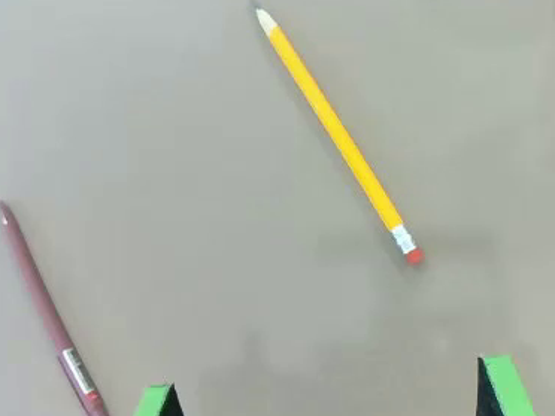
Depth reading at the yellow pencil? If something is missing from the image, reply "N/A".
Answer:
254 mm
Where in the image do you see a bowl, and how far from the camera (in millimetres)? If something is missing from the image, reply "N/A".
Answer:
N/A
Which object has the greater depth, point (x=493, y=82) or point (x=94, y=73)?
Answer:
Point (x=94, y=73)
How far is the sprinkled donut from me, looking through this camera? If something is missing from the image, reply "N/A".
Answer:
N/A
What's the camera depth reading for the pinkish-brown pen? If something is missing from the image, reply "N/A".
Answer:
280 mm
